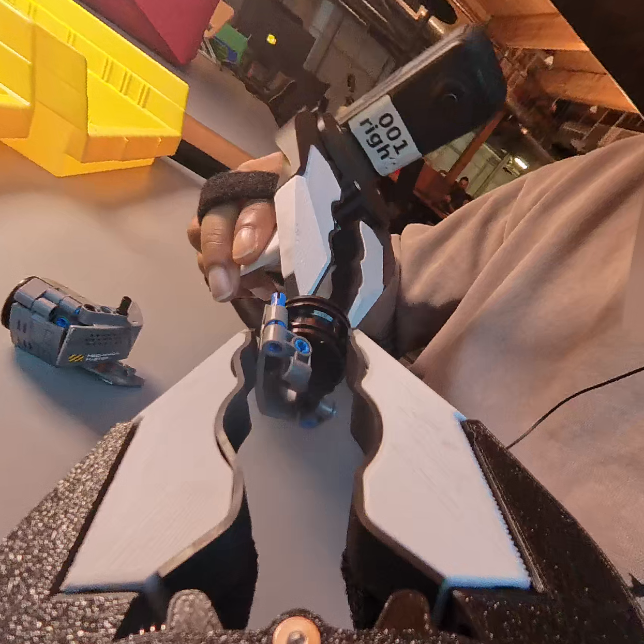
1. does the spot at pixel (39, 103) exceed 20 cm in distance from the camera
Yep.
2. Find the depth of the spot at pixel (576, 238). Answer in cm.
It's about 29.9 cm away.
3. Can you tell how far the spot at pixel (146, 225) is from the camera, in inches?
16.3 in, roughly.
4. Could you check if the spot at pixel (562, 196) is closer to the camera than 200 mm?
Nope.
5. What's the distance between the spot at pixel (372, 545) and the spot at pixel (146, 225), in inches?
The distance is about 16.2 in.
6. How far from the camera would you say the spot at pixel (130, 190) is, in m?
I'd estimate 0.456 m.
